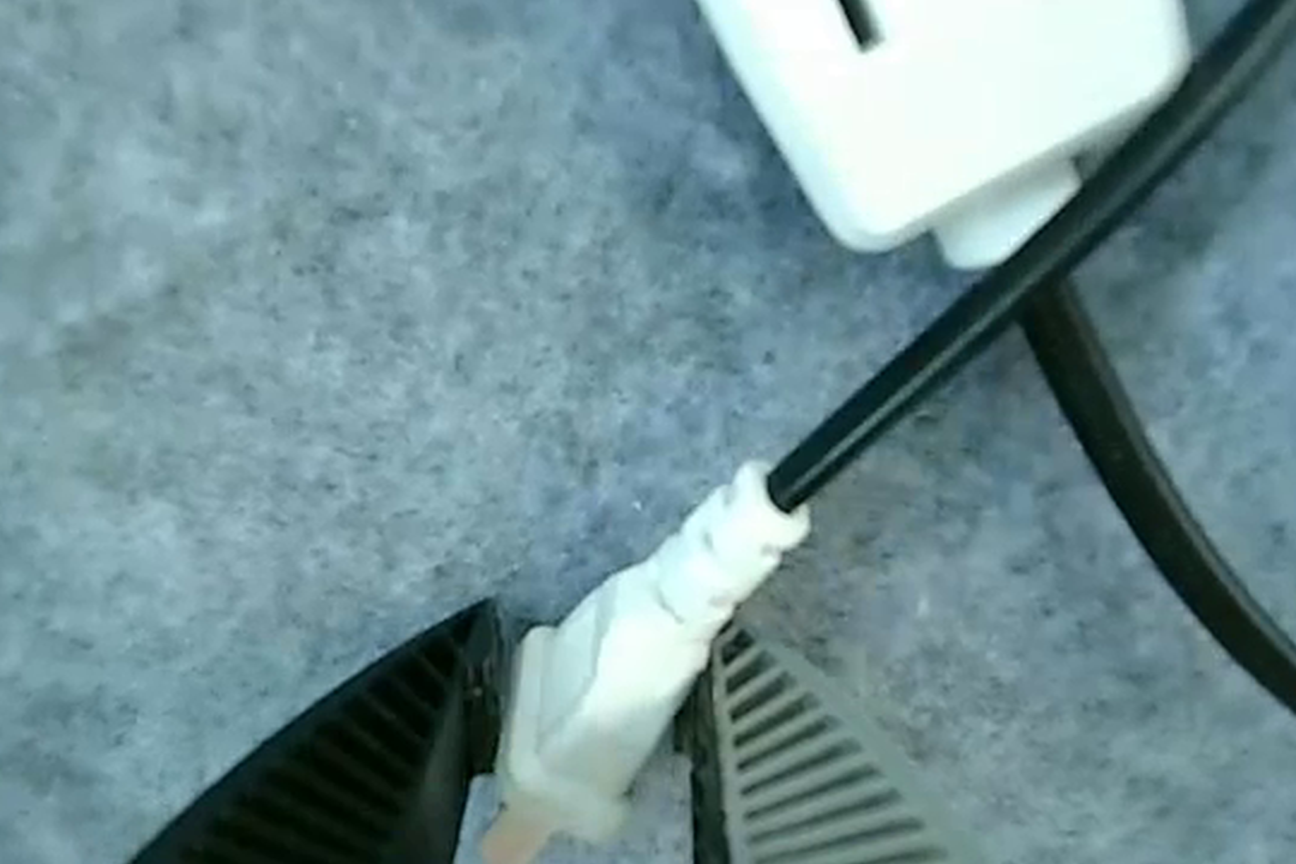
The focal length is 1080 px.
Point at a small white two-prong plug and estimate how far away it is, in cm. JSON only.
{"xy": [620, 663], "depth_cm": 10.6}
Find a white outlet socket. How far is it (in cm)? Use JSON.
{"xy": [946, 54], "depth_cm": 7.9}
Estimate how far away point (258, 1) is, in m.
0.10
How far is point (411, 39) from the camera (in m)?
0.10
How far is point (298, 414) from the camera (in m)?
0.11
